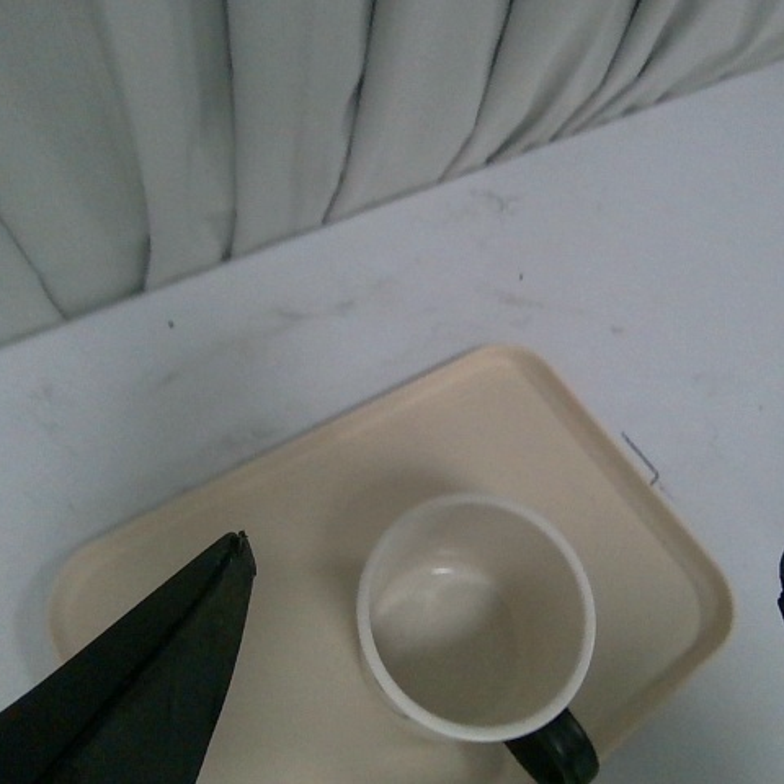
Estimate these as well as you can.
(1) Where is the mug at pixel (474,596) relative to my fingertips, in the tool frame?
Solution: 0.3 in to the right; 7.3 in down; 6.4 in forward
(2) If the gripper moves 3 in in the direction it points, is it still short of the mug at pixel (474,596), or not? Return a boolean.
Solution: True
